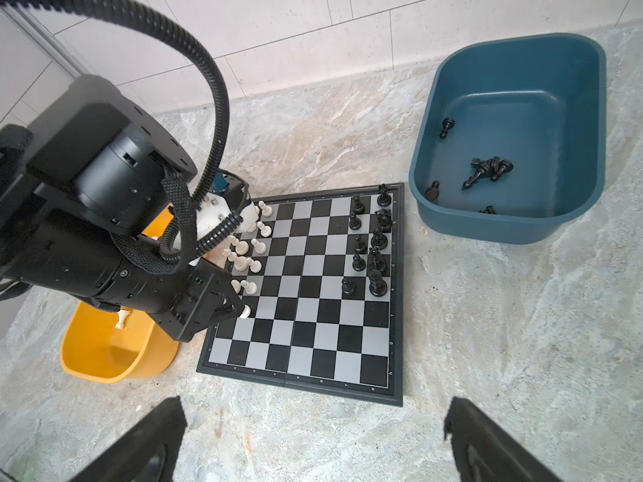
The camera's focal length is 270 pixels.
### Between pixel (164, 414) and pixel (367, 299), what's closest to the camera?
pixel (164, 414)

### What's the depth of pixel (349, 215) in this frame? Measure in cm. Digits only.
37.0

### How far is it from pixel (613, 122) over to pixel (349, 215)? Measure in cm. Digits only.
32.5

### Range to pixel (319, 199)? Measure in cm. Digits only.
39.9

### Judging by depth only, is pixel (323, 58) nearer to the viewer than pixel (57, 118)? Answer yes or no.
No

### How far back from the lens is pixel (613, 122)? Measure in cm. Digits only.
34.2

